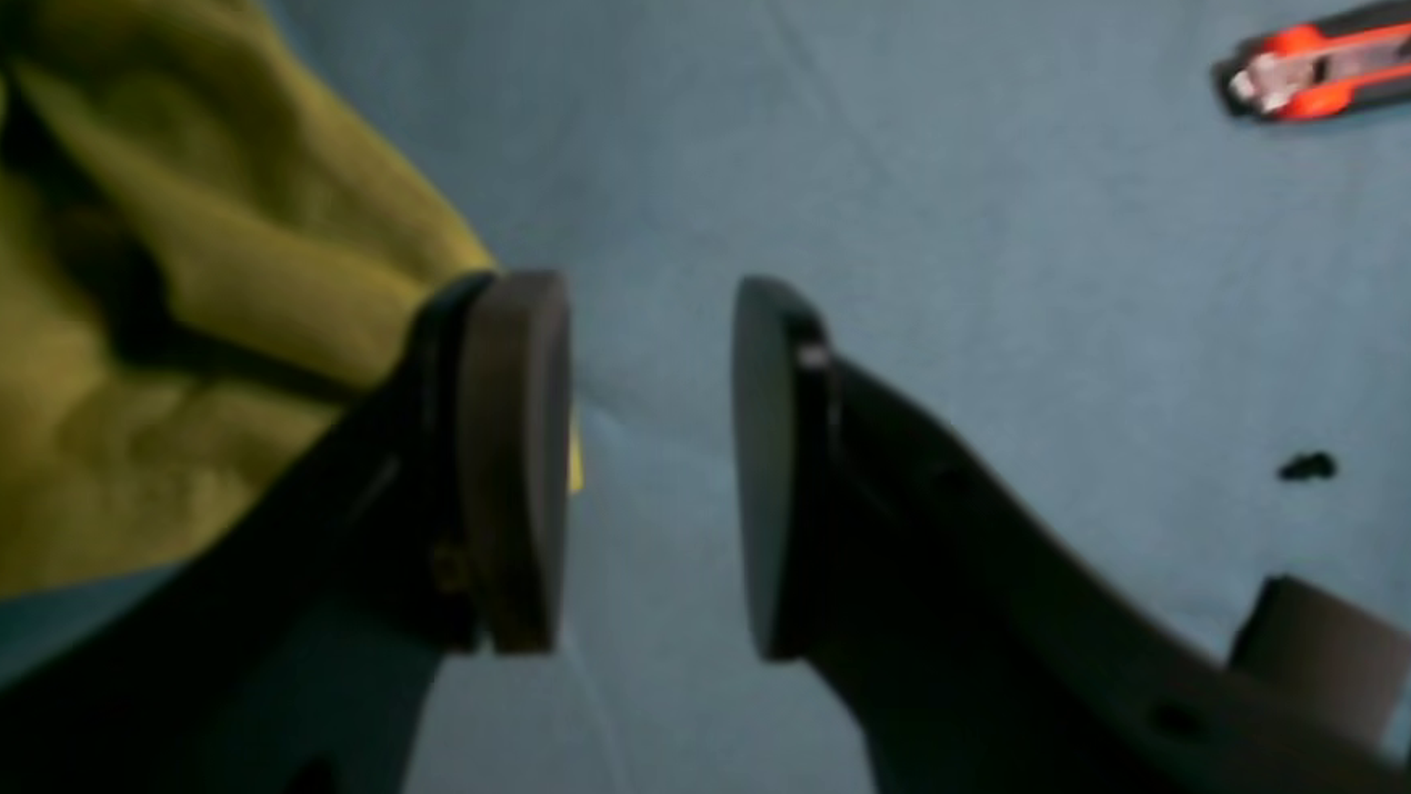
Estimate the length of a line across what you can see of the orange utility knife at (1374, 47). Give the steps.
Actual size ≈ 3.6 cm
Edge pixels: (1368, 5), (1383, 106)
Size in the image = sqrt((1383 - 1368)^2 + (106 - 5)^2) = 102 px
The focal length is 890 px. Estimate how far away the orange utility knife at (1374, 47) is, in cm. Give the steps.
Depth = focal length * actual size / size in the image = 890 * 3.6 / 102 = 31.4 cm
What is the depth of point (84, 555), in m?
0.165
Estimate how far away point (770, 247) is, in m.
0.236
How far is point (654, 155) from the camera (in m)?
0.227
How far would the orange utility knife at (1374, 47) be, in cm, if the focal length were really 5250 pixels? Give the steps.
Depth = focal length * actual size / size in the image = 5250 * 3.6 / 102 = 185.3 cm
